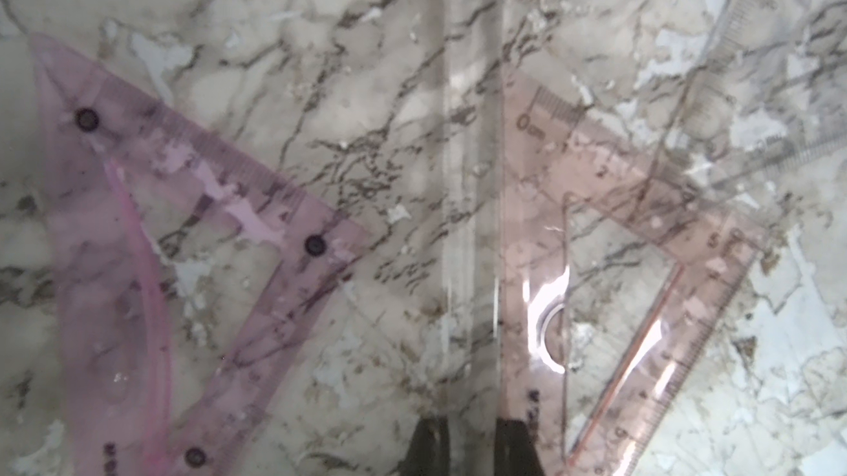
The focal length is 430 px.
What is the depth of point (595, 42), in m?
0.093
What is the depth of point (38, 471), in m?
0.093
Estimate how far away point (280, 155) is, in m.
0.090
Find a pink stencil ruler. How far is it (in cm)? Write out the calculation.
Position in the image: (151, 468)
Endpoints: (57, 308), (337, 282)
Span in pixels = sqrt((337 - 57)**2 + (308 - 282)**2) = 281 px
Real span ~ 5.7 cm
Distance from the camera = focal length * real span / span in pixels = 430 * 5.7 / 281 = 8.7 cm
